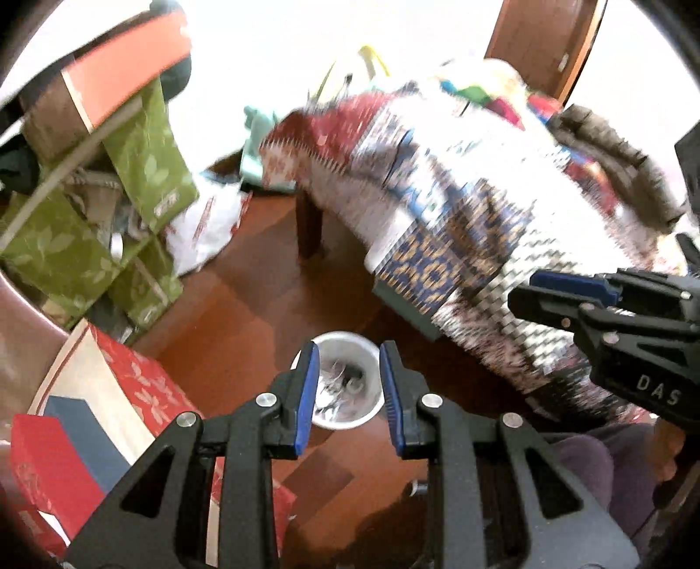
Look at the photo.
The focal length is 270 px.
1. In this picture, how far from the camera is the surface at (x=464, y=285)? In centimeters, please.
The camera is 40.9 centimeters from the surface at (x=464, y=285).
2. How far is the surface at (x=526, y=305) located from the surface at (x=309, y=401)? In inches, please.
roughly 4.7 inches
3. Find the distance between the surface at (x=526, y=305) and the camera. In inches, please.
4.8 inches, roughly.
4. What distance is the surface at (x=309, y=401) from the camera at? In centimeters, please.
About 8.6 centimeters from the camera.
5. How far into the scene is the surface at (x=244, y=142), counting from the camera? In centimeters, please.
It's about 96.7 centimeters away.
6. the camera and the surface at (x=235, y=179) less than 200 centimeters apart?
yes
